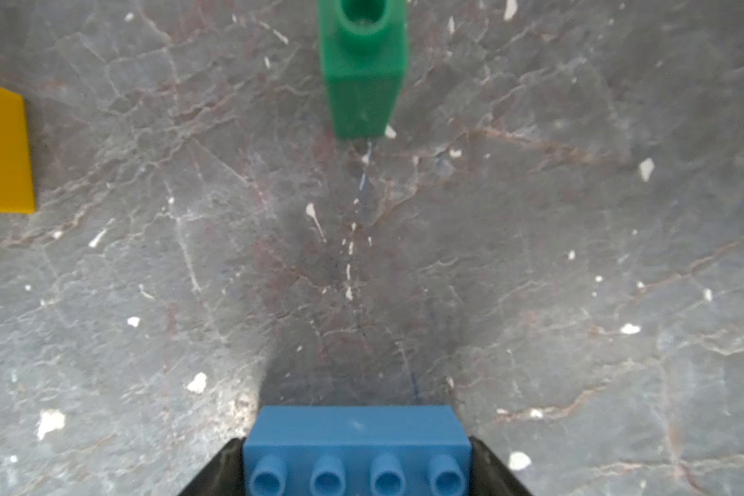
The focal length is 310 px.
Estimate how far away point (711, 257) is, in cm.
10.0
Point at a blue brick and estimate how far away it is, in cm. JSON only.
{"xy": [356, 479], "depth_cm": 8.4}
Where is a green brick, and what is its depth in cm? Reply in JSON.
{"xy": [366, 70], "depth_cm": 5.5}
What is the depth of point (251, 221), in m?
0.096
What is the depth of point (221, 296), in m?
0.099
